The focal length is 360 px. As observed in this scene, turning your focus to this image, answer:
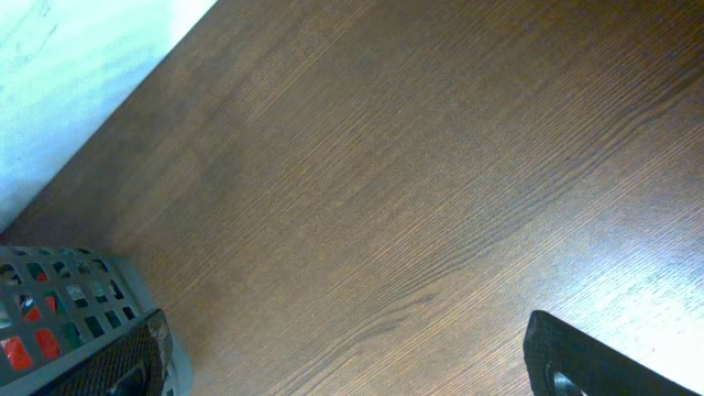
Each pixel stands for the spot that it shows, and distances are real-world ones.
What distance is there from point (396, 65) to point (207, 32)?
23.6cm

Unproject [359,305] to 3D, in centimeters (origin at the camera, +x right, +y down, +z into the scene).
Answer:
(1.1, 11.4, 37.6)

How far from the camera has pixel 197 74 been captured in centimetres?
43.0

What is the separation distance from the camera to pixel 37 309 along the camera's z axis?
1.005 feet

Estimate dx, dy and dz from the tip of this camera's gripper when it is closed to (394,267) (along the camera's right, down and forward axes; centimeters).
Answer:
(4.7, 3.9, 27.5)

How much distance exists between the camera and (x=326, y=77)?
394mm

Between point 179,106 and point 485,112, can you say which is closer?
point 485,112

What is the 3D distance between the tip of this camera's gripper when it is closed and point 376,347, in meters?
0.30

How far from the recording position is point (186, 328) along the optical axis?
0.42 m

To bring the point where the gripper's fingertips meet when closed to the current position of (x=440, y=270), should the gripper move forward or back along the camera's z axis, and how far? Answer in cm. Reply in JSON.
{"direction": "forward", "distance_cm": 26.5}

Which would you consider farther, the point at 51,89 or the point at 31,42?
the point at 51,89

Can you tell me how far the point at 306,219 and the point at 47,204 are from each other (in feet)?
1.21

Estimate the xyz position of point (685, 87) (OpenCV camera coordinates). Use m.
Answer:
(0.302, -0.098, 0.318)

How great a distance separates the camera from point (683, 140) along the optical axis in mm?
317

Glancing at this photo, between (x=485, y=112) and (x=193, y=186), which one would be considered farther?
(x=193, y=186)

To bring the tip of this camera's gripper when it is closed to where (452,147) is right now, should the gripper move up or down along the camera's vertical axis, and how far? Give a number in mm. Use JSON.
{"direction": "up", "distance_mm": 84}

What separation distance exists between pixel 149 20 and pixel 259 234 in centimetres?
26.5

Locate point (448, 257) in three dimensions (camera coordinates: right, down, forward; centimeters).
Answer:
(10.0, 6.2, 35.8)

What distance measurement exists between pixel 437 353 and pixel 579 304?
0.14 meters

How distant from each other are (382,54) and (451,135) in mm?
115

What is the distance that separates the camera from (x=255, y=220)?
406 millimetres

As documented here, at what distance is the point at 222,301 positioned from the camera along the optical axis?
412 mm

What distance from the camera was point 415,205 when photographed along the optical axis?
1.205ft

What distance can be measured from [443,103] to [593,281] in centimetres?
21.9

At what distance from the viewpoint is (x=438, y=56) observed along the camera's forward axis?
36.7 centimetres
